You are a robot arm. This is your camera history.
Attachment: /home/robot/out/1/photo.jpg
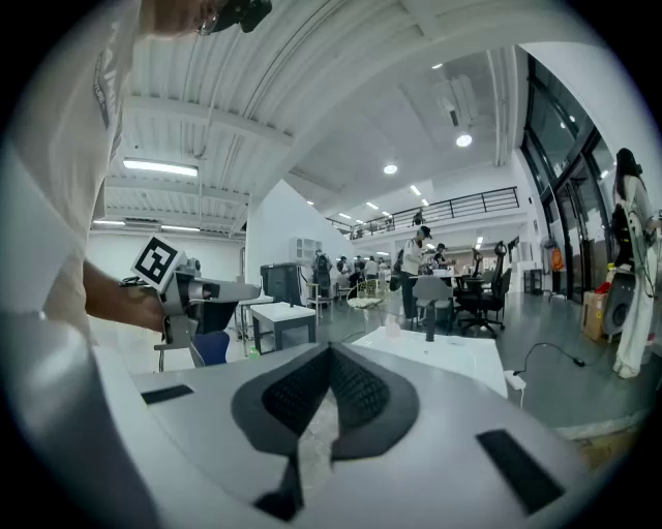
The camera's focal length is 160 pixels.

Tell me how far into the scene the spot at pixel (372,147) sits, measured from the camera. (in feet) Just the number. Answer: 15.6
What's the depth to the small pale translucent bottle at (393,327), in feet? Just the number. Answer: 2.5
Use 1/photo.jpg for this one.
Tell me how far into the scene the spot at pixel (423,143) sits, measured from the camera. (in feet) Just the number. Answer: 14.1
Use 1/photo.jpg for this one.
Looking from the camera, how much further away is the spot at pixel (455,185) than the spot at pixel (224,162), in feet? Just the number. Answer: 9.6
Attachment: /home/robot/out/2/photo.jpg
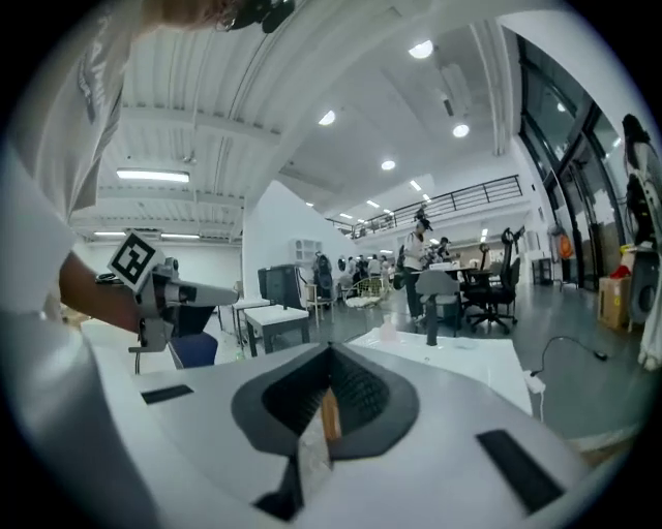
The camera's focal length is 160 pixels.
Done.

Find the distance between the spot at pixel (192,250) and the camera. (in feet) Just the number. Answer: 13.0
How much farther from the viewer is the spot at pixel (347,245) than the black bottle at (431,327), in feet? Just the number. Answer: 16.0
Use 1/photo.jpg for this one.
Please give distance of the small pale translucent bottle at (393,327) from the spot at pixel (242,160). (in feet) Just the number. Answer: 9.4
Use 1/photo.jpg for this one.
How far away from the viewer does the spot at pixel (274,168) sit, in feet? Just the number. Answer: 6.5
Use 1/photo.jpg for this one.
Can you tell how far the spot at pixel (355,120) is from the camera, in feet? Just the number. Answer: 12.1
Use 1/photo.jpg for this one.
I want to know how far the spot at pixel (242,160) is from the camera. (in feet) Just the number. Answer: 6.4
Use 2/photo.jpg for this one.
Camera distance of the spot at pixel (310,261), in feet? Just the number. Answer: 13.8
